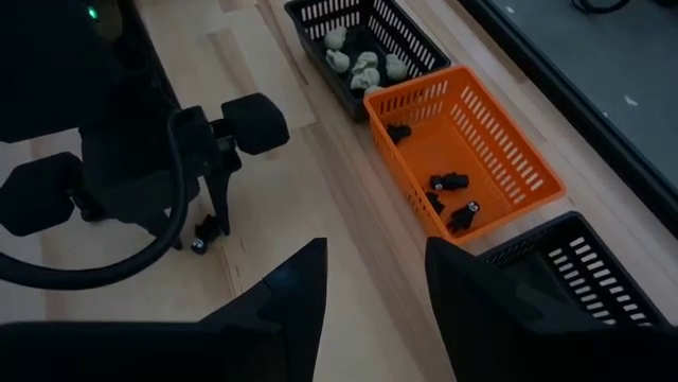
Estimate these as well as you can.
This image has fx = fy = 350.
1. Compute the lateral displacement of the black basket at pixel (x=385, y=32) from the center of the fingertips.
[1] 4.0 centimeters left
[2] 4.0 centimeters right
[2]
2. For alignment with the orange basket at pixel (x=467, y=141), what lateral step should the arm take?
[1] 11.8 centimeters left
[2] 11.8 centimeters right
[2]
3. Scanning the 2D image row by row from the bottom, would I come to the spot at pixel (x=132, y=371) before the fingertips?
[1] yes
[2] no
[1]
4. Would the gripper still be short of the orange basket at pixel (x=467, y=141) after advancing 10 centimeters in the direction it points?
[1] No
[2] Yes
[2]
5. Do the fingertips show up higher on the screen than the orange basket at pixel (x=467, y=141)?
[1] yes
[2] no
[2]
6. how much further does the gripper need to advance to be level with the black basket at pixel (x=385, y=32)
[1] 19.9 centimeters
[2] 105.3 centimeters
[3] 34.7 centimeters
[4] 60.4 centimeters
[3]
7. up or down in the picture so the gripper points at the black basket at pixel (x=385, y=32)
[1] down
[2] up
[2]
